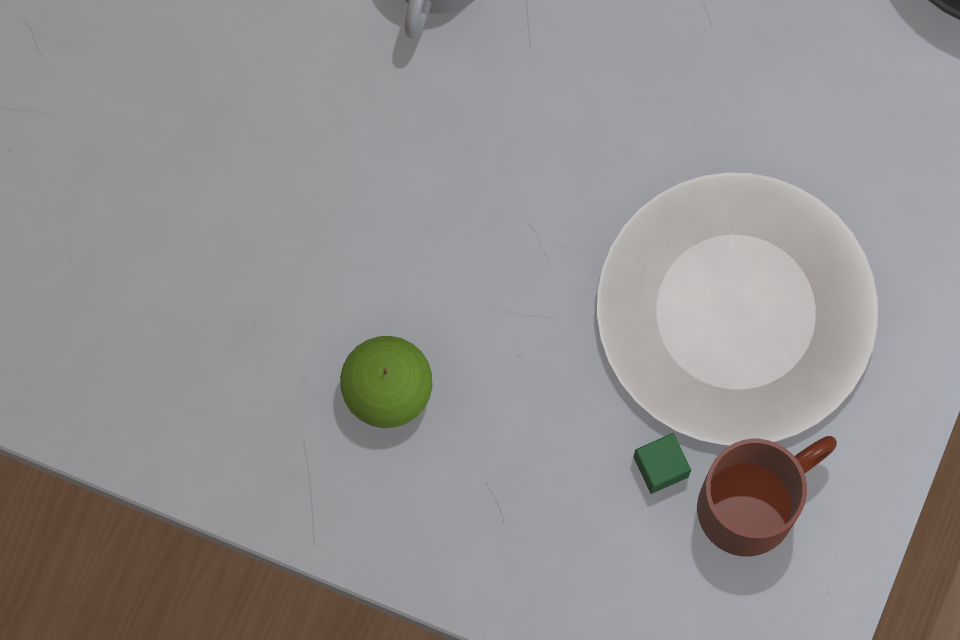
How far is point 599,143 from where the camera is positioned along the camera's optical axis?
2.145 m

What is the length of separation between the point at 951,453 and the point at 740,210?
791 millimetres

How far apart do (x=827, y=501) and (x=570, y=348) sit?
21.0cm

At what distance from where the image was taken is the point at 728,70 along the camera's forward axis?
84.99 inches

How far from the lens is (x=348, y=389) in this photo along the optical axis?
2054mm

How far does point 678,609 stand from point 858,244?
290 mm

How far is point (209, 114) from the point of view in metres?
2.148

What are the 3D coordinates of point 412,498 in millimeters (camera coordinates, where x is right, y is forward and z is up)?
(-47, 2083, -125)

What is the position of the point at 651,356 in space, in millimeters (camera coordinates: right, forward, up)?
(121, 2099, -26)

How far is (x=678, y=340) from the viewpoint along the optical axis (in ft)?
6.912

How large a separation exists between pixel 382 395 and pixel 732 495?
257mm

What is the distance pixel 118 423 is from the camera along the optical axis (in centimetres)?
209.5

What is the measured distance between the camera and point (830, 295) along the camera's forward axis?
211.1 cm

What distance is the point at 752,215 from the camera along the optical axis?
2123 mm
